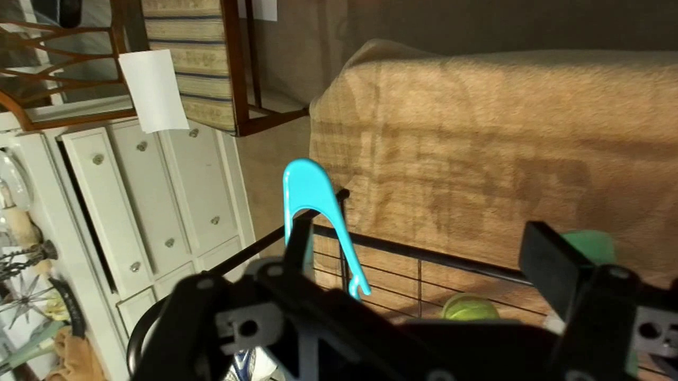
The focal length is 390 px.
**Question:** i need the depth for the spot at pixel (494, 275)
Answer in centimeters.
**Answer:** 44cm

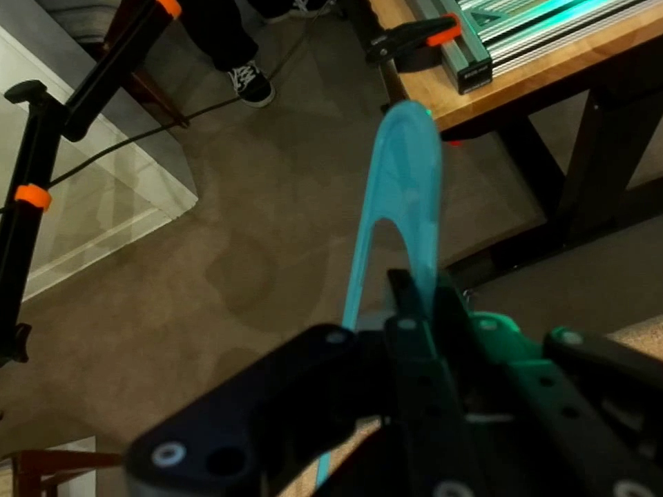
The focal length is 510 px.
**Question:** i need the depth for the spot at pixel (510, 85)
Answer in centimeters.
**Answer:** 56cm

